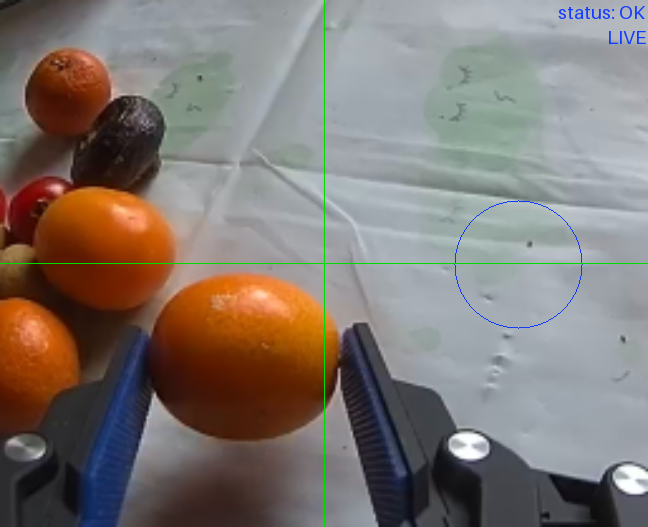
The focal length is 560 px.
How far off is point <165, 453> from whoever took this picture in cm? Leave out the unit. 13.8
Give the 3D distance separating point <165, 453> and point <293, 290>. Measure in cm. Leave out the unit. 6.0
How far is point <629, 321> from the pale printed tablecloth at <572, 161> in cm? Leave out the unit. 6.1
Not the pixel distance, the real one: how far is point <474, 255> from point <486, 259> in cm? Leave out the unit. 0.4
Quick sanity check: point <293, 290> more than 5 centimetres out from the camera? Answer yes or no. Yes.
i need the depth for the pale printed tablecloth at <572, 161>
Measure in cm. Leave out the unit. 17.4
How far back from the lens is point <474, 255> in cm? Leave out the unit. 16.0
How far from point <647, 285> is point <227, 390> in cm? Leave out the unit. 11.9
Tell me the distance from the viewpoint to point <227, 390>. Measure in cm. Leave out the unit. 10.6
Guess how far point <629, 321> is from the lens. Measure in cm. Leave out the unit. 13.9
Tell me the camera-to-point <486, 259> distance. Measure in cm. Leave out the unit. 15.8
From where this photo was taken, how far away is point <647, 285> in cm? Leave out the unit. 14.3
